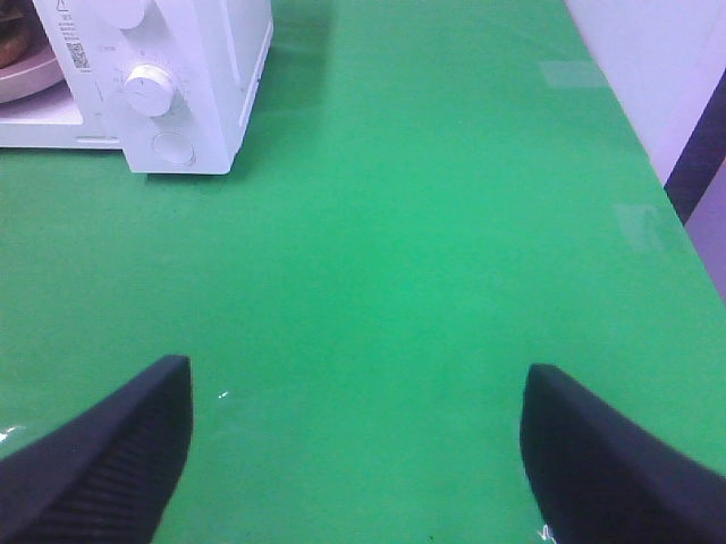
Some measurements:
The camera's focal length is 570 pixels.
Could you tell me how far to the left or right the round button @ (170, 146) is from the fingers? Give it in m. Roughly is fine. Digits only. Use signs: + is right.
-0.16
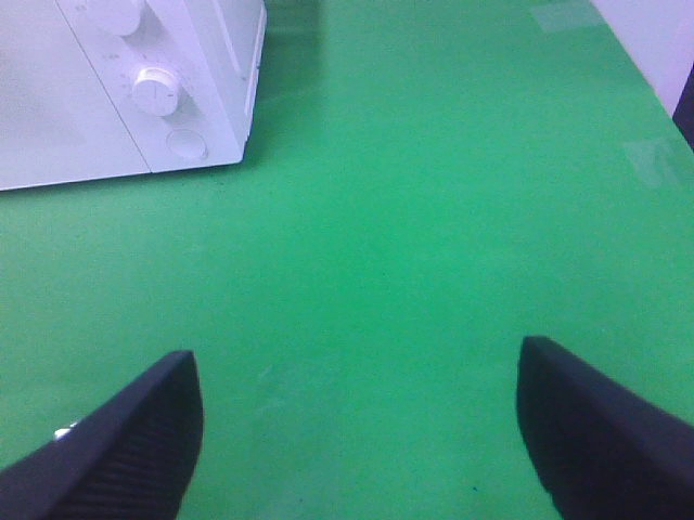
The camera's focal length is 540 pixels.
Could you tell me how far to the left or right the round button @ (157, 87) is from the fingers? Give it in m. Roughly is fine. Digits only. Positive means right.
-0.15
